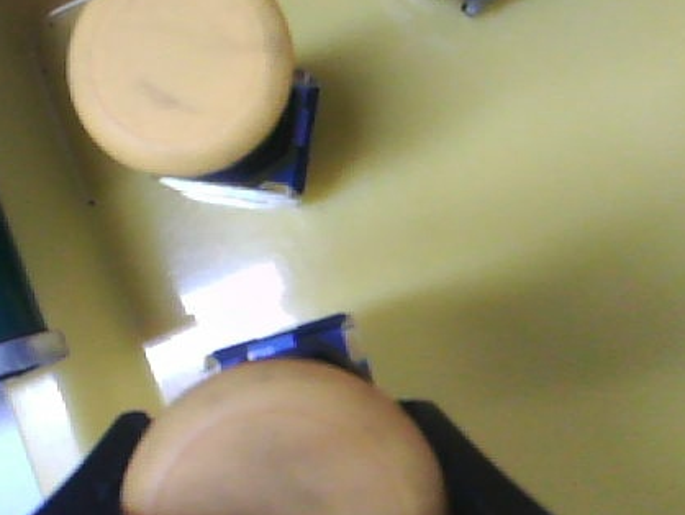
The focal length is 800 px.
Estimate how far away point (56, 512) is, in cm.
8.7
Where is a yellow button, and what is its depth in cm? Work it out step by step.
Position in the image: (182, 51)
Opposite edges: (71, 45), (291, 82)
Apparent span = √((291 − 71)² + (82 − 45)²) = 223 px
Actual span ≈ 3.8 cm
Distance = focal length × actual span ÷ apparent span = 800 × 3.8 ÷ 223 = 13.6 cm
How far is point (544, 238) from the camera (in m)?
0.20
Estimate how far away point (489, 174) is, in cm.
20.3
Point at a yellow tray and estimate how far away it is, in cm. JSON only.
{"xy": [549, 212], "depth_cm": 20.0}
